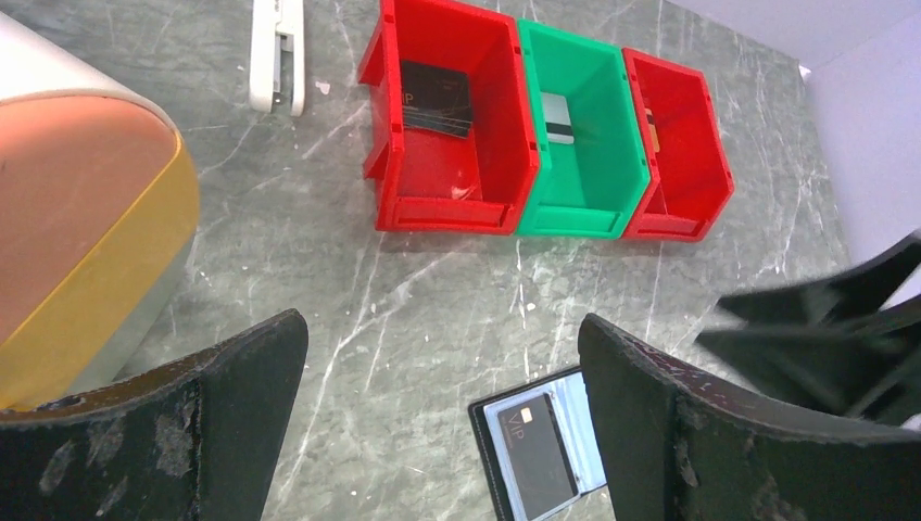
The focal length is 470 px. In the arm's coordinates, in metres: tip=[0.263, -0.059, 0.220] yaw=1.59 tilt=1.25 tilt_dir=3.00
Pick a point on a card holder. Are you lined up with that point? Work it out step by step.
Card holder: at (532, 420)
Going straight down, the gripper lands at: (319, 373)
Error right in the picture ~ 0.172 m
Error up in the picture ~ -0.030 m
Picture right, in the arm's axes = (cos(yaw), sin(yaw)) = (cos(1.59), sin(1.59)) = (-0.019, 1.000)
Picture up, in the arm's axes = (-sin(yaw), cos(yaw)) = (-1.000, -0.019)
Move = error right * picture right + error up * picture up = 0.172 * (-0.019, 1.000) + (-0.030) * (-1.000, -0.019) = (0.027, 0.173) m
New position = tip + move = (0.263, -0.059) + (0.027, 0.173) = (0.290, 0.114) m
Distance to move = sqrt(0.027**2 + 0.173**2) = 0.175 m
Lined up (within 0.02 m)? 0.175 >= 0.02, so no
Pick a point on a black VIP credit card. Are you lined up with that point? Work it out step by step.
Black VIP credit card: at (542, 469)
Going straight down, the gripper lands at: (319, 373)
Error right in the picture ~ 0.181 m
Error up in the picture ~ -0.068 m
Picture right, in the arm's axes = (cos(yaw), sin(yaw)) = (cos(1.59), sin(1.59)) = (-0.019, 1.000)
Picture up, in the arm's axes = (-sin(yaw), cos(yaw)) = (-1.000, -0.019)
Move = error right * picture right + error up * picture up = 0.181 * (-0.019, 1.000) + (-0.068) * (-1.000, -0.019) = (0.065, 0.182) m
New position = tip + move = (0.263, -0.059) + (0.065, 0.182) = (0.328, 0.123) m
Distance to move = sqrt(0.065**2 + 0.182**2) = 0.193 m
Lined up (within 0.02 m)? 0.193 >= 0.02, so no
